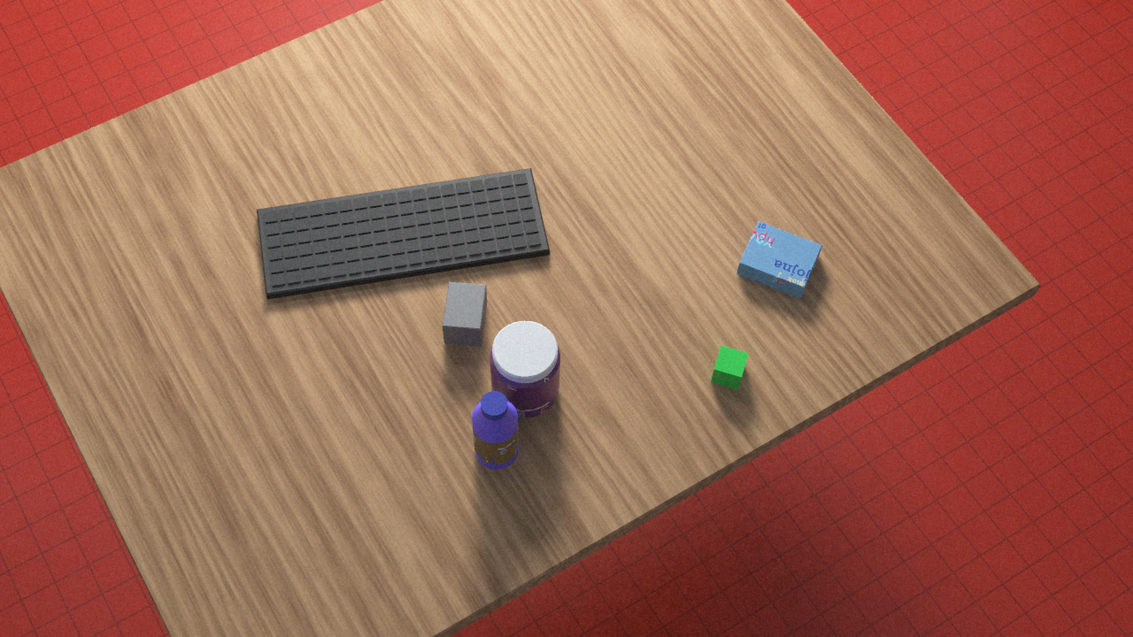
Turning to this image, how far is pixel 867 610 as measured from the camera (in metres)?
2.33

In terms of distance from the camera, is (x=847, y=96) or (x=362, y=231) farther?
(x=847, y=96)

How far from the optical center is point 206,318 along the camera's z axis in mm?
1748

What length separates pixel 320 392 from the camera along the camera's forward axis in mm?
1701

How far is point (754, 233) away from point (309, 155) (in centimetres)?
59.3

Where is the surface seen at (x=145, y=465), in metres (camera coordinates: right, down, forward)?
(-0.491, 0.172, 1.650)

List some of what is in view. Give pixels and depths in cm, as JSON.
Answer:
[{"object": "jar", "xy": [526, 367], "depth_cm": 160.6}, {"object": "block", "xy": [729, 367], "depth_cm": 169.1}]

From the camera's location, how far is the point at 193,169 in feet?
6.09

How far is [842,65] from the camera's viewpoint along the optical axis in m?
1.97

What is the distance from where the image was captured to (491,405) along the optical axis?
1560mm

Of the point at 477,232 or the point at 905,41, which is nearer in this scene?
the point at 477,232

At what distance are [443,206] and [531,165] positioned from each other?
0.447ft

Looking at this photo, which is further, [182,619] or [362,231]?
[362,231]

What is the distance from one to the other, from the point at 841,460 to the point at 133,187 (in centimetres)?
128.6

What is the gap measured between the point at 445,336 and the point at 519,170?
0.871 feet

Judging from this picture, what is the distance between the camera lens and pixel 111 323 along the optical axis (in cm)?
174.2

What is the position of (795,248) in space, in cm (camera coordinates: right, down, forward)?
(28.8, -8.9, 178.3)

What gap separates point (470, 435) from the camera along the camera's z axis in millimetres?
1678
